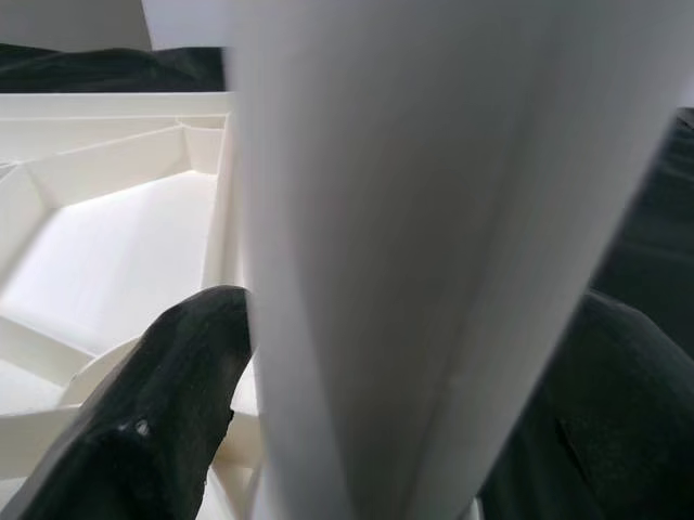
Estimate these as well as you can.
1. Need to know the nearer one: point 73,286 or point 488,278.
point 488,278
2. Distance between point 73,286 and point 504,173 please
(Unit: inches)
8.6
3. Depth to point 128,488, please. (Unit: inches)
2.2
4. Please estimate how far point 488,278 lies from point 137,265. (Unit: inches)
8.1
